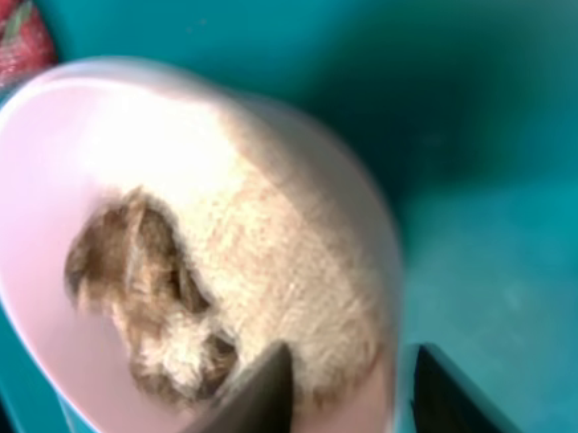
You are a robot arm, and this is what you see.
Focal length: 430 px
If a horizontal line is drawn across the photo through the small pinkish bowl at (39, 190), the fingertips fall below it.
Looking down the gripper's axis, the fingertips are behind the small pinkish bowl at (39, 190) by 3.9 cm.
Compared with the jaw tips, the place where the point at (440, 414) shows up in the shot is lower.
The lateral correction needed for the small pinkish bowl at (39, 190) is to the left.
